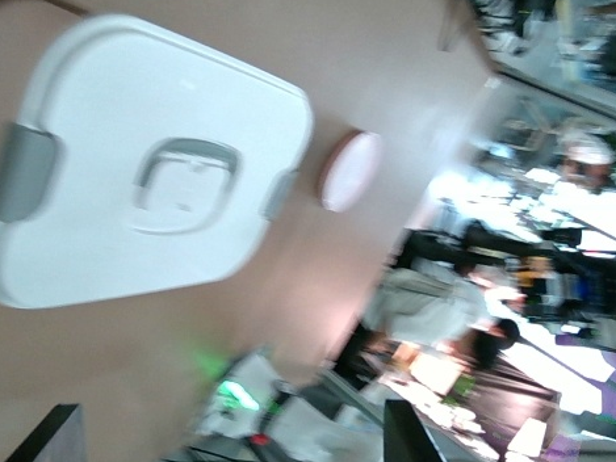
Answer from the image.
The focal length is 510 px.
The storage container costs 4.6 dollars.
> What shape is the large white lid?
Rectangular with rounded corners
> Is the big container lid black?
No, it's white.
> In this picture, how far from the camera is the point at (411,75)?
112.3 cm
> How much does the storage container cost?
The storage container costs 4.6 dollars.
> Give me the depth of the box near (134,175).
38.3 cm
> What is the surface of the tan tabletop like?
Plain and smooth-looking
